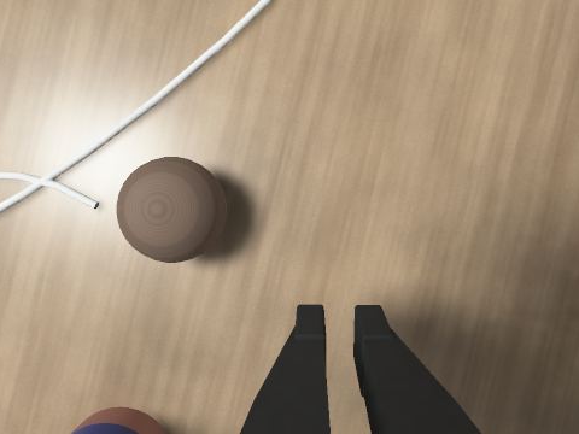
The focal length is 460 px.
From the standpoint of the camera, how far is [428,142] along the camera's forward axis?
0.630 feet

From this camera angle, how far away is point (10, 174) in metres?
0.192

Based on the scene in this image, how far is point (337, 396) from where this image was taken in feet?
0.634

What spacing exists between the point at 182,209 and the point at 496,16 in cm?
15.3

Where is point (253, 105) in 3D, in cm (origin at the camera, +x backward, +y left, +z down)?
(-19.3, 1.5, -4.7)

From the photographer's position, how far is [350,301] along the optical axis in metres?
0.193

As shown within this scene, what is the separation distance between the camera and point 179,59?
0.636 ft

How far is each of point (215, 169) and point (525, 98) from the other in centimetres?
13.5

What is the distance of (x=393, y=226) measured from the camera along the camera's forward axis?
0.193 metres

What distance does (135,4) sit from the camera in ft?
0.637

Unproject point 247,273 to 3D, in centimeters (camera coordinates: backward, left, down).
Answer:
(-19.4, 1.8, 2.4)

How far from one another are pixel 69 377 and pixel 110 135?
10.3 centimetres

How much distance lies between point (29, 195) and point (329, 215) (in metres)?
0.126

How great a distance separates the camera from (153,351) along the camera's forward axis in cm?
19.5
